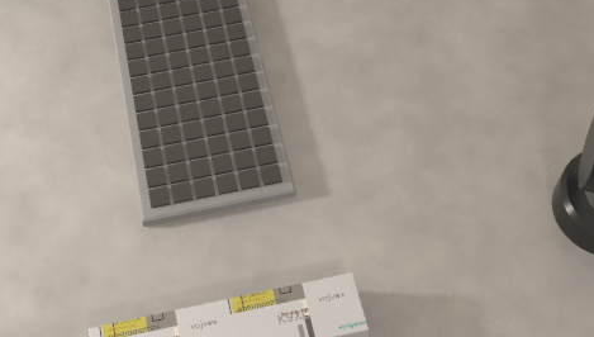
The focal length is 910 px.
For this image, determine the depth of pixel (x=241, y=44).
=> Approximately 82.4 centimeters
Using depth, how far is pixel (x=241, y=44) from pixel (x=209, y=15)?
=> Approximately 4.5 centimeters
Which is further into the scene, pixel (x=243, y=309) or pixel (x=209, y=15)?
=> Pixel (x=209, y=15)
